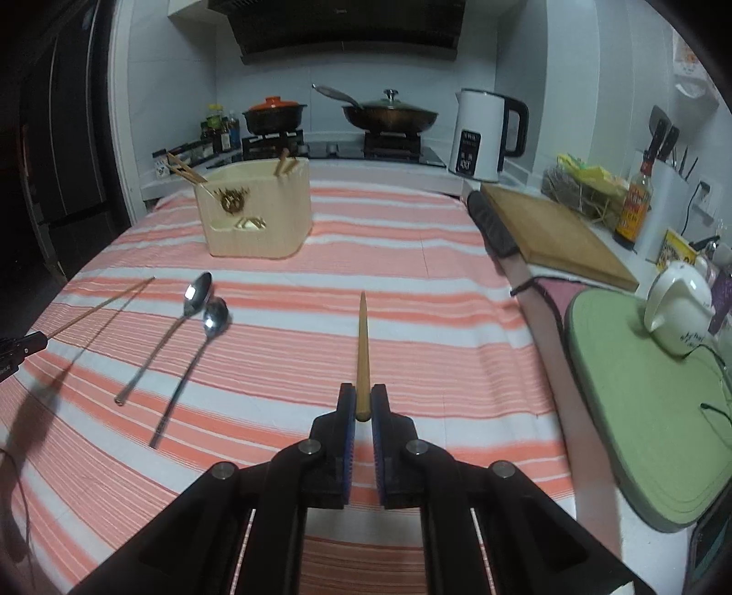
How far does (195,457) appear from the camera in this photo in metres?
0.181

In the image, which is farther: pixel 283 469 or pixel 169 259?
pixel 169 259

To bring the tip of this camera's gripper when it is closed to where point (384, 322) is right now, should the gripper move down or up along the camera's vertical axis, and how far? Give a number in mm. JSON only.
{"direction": "up", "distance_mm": 30}

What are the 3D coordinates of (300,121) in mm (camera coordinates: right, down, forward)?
(-224, -719, 838)

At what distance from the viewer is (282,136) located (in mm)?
834

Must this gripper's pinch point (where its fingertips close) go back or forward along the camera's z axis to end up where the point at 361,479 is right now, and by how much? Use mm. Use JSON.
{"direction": "forward", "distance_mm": 53}

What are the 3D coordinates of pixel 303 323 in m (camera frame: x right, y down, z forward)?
(-0.063, 0.008, 0.302)

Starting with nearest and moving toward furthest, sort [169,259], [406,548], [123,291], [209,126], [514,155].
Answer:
[406,548], [123,291], [169,259], [514,155], [209,126]

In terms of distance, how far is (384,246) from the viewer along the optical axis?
0.427m

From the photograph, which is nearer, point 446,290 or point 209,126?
point 446,290

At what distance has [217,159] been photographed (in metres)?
0.882

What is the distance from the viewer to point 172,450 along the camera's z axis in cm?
18.1

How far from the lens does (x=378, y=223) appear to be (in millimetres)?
494

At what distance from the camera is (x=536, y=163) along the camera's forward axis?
24.20 inches

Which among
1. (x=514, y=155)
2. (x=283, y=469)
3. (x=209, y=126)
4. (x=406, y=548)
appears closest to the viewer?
(x=283, y=469)

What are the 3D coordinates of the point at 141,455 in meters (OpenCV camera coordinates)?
(-0.195, 0.124, 0.169)

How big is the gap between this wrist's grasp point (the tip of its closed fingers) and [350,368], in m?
0.131

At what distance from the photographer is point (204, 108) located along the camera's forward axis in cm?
86.8

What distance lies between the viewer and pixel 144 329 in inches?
11.19

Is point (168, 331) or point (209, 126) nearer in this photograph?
point (168, 331)

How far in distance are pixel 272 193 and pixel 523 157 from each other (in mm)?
781

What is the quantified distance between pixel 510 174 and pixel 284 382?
0.927m

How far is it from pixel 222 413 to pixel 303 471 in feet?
0.619

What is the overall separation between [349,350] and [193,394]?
0.528ft

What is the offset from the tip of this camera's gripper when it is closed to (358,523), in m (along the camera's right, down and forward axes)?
(-0.003, 0.107, 0.027)

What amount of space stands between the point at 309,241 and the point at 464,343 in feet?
0.953

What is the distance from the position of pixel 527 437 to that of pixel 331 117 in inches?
51.81
